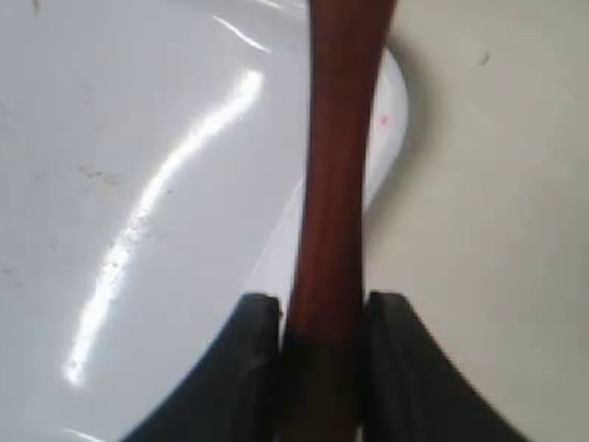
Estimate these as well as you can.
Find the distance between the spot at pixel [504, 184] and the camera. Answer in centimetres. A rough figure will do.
Approximately 22 centimetres.

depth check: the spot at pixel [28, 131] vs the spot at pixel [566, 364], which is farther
The spot at pixel [566, 364].

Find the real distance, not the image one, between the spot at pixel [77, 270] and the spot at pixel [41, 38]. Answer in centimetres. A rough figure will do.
Approximately 7 centimetres.

